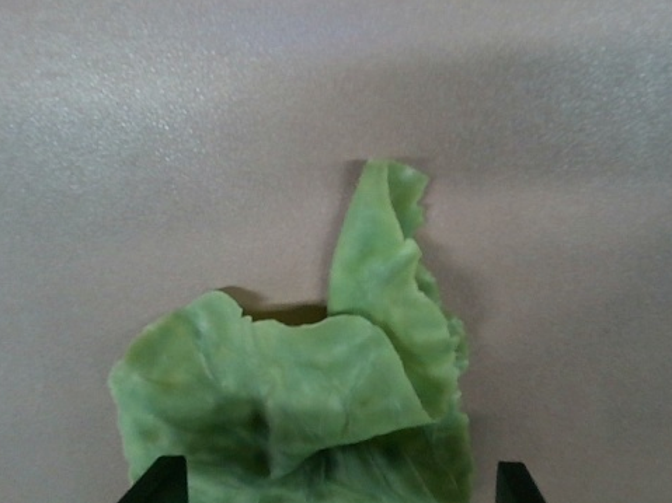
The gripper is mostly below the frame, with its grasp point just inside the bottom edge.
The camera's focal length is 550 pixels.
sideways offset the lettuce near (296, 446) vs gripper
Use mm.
left 10 millimetres
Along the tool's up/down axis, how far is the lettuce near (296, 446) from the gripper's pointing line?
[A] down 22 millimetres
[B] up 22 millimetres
[B] up 22 millimetres
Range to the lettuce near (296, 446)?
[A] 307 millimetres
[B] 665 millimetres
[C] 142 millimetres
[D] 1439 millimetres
[C] 142 millimetres
